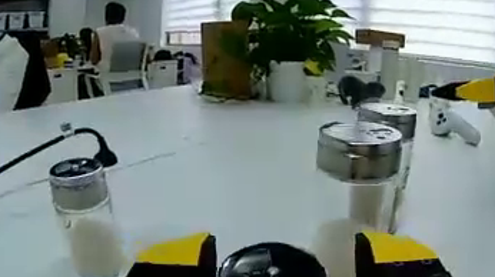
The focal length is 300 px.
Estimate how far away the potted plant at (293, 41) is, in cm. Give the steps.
Real size ≈ 32.1 cm
Edge pixels: (249, 1), (325, 70)
Size in pixels = √((325 - 249)² + (70 - 1)²) = 103 px
Distance from the camera = focal length × real size / size in pixels = 300 × 32.1 / 103 = 93.5 cm
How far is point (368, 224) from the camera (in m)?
0.171
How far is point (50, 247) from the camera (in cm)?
18.2
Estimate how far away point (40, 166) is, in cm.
32.8
